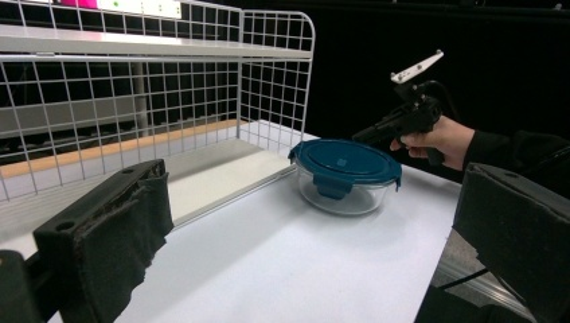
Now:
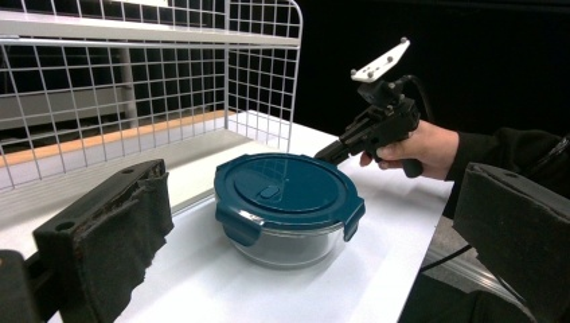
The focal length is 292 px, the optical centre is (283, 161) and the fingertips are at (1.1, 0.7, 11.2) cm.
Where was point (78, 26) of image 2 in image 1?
[102, 42]
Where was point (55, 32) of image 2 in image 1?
[81, 49]
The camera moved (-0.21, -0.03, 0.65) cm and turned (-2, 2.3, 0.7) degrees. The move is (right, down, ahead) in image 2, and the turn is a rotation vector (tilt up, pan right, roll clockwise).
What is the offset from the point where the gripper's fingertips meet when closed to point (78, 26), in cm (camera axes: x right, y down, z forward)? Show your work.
In image 1: (102, 42)
Lens distortion: small
With the camera's turn undone = (102, 42) rotated by (2, -2.3, -0.7) degrees = (81, 29)
Shift in x = 81 - 78 = 3 px, too small to triangulate
Depth ~ 20.5 cm
Right of the camera ~ -14.6 cm
Down from the camera ~ -9.6 cm
From the fingertips = (right, down, depth) - fingertips = (-14.6, -9.6, 20.5) - (1.1, 0.7, 11.2) = (-15.7, -10.3, 9.3) cm
Between the fingers? no
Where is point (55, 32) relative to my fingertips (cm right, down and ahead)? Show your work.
In image 1: (81, 49)
Lens distortion: small
With the camera's turn undone = (81, 49) rotated by (2, -2.3, -0.7) degrees = (59, 36)
Shift in x = 59 - 55 = 4 px, too small to triangulate
Depth ~ 19.6 cm
Right of the camera ~ -15.5 cm
Down from the camera ~ -8.7 cm
From the fingertips = (right, down, depth) - fingertips = (-15.5, -8.7, 19.6) - (1.1, 0.7, 11.2) = (-16.6, -9.4, 8.4) cm
Between the fingers? no
